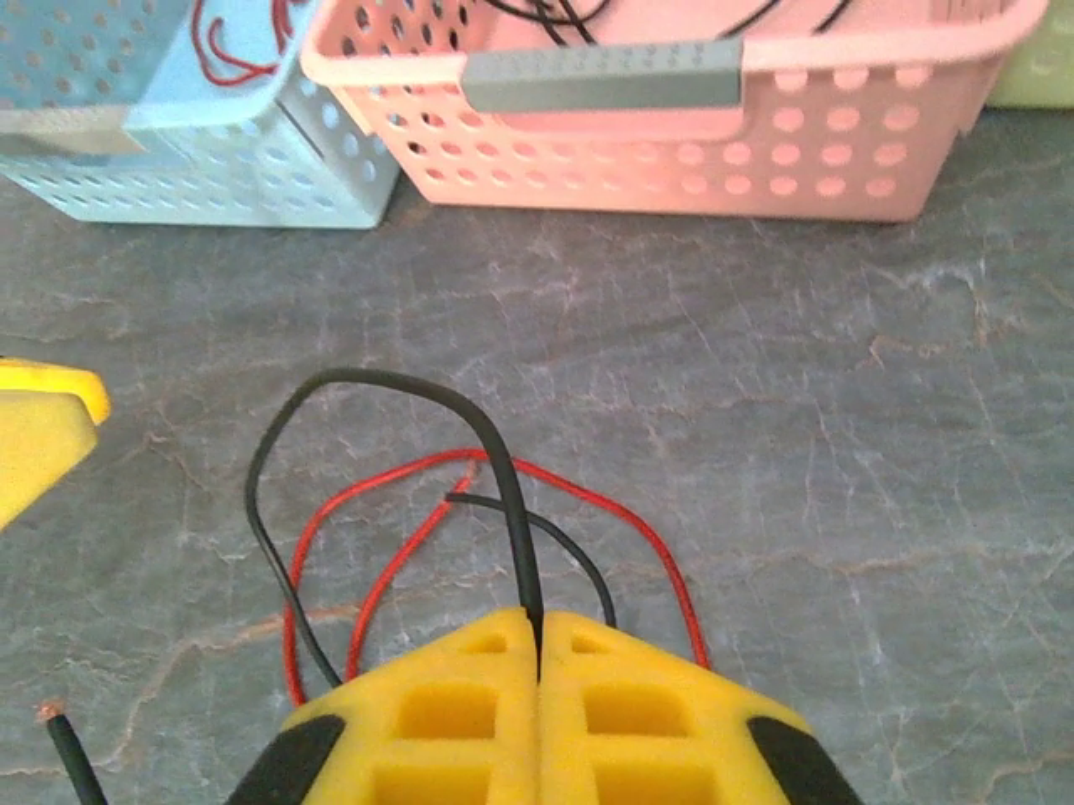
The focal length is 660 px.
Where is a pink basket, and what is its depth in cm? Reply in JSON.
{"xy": [781, 121], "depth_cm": 18.8}
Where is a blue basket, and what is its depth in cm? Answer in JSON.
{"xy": [118, 129], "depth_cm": 23.1}
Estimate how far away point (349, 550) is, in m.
0.235
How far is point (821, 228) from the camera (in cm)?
23.2
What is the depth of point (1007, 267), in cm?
20.9
